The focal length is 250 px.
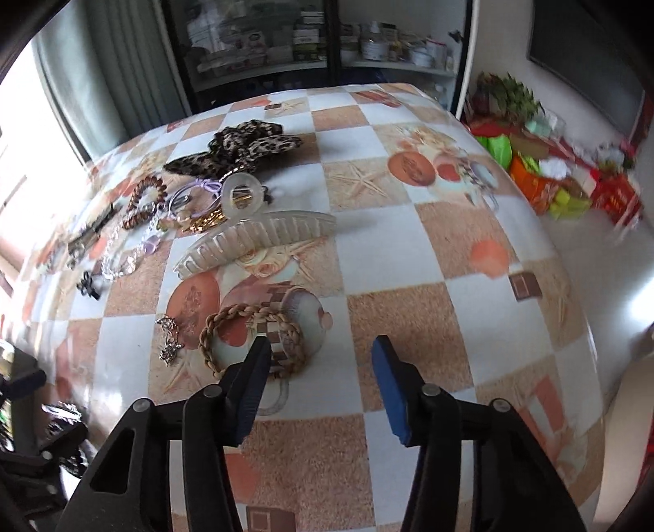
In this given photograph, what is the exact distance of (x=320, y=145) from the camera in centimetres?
22.5

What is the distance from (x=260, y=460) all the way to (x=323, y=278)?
10.9cm

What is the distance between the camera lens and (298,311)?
0.140 metres

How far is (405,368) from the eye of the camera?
8.8cm

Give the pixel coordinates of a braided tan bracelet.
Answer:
[254, 342]

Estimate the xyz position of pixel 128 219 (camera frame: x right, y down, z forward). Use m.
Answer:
(-0.181, -0.056, 0.182)

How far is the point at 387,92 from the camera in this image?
0.305 m

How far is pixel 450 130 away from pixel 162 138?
0.421 m

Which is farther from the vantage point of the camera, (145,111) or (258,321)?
(145,111)

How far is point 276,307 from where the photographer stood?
0.142 m

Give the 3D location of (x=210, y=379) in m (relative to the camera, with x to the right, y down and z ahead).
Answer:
(-0.061, 0.055, 0.122)

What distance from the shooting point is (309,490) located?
9.1cm

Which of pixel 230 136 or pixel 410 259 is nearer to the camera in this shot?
pixel 410 259

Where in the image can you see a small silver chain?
(170,340)

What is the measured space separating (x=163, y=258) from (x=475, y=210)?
24.3 cm

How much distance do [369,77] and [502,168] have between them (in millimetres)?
658

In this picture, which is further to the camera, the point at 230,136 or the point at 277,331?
the point at 230,136

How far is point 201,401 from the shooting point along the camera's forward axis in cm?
6.9

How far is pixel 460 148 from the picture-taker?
205 millimetres

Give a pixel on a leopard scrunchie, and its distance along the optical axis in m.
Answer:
(241, 143), 0.181 m
